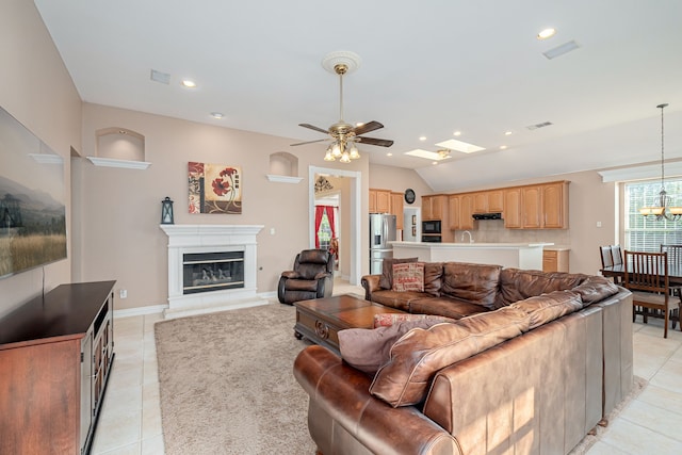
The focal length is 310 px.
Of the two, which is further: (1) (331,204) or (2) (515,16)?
(1) (331,204)

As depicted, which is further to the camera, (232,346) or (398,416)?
(232,346)

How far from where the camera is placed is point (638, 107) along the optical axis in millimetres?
4414

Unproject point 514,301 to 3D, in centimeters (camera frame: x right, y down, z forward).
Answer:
(180, 77, 326)

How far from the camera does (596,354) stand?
1886 millimetres

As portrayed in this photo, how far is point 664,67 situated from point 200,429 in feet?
17.8

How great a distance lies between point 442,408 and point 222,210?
4.92 m

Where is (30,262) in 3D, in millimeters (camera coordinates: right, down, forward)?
(-2014, 228, 2031)

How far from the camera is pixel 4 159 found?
172 centimetres

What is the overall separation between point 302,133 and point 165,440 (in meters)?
4.85

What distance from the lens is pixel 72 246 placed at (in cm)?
414

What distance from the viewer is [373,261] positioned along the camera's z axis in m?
7.30

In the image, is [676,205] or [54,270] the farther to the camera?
[676,205]

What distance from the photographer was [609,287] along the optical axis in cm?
228

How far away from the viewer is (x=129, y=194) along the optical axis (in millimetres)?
4633

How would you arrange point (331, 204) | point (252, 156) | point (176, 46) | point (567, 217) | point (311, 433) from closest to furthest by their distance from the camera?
1. point (311, 433)
2. point (176, 46)
3. point (252, 156)
4. point (567, 217)
5. point (331, 204)

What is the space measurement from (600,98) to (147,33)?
210 inches

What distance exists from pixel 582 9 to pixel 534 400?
287cm

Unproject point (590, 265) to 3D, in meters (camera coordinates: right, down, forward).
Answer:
(5.24, 0.80, 6.57)

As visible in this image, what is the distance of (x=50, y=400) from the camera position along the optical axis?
1499 mm

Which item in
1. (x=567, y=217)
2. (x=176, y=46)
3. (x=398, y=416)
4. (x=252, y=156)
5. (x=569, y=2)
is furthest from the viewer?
(x=567, y=217)

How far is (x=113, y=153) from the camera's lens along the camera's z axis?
4762mm

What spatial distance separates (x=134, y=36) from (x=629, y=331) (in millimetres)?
4755
